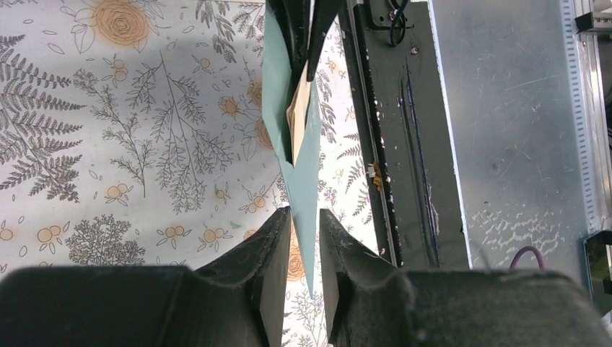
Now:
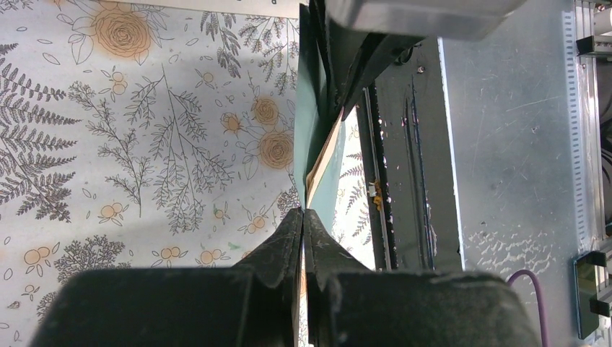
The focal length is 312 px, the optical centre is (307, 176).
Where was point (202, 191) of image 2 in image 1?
[203, 172]
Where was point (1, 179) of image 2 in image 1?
[14, 162]
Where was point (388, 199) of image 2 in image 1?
[387, 179]
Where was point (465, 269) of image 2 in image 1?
[469, 248]
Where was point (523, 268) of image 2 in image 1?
[528, 246]
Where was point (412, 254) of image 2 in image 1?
[414, 234]
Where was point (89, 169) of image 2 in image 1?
[95, 152]
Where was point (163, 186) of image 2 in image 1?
[165, 167]
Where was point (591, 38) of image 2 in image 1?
[590, 14]
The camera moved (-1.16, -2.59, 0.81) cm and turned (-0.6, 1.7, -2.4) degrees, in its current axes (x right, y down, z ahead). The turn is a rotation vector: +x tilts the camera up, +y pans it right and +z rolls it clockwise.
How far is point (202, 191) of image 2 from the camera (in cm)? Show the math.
In image 1: (203, 172)
Lens distortion: small
Without the rotation = (203, 172) rotated by (0.6, -1.7, 2.4) degrees = (193, 164)
Parallax in y = 164 − 191 = -27 px
Pixels from centre = 164 − 176 = -12 px
Depth = (focal length × move down − pixels from centre × move ahead) ÷ parallax = (312 × (-2.59) − (-12) × 0.81) ÷ (-27) = (-808.08 − (-9.72)) ÷ (-27) = -798.36 ÷ (-27) = 29.6 cm
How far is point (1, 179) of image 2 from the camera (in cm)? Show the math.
In image 1: (14, 162)
Lens distortion: small
Without the rotation = (14, 162) rotated by (0.6, -1.7, 2.4) degrees = (-3, 145)
Parallax in y = 145 − 179 = -34 px
Pixels from centre = 145 − 176 = -31 px
Depth = (focal length × move down − pixels from centre × move ahead) ÷ parallax = (312 × (-2.59) − (-31) × 0.81) ÷ (-34) = (-808.08 − (-25.11)) ÷ (-34) = -782.97 ÷ (-34) = 23.0 cm
